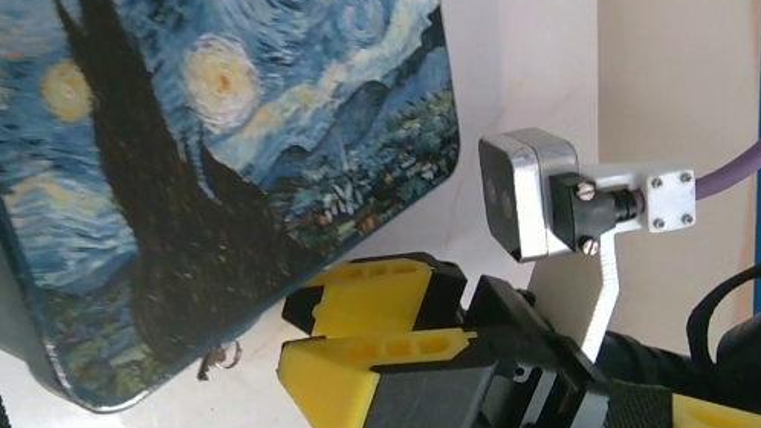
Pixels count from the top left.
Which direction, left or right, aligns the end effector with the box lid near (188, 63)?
left
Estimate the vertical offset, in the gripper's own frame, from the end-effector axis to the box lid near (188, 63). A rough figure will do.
up by 0.04 metres
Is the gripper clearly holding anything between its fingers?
No, nothing visible
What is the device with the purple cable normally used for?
Capturing images
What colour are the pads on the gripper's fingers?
The pads on the gripper's fingers are yellow.
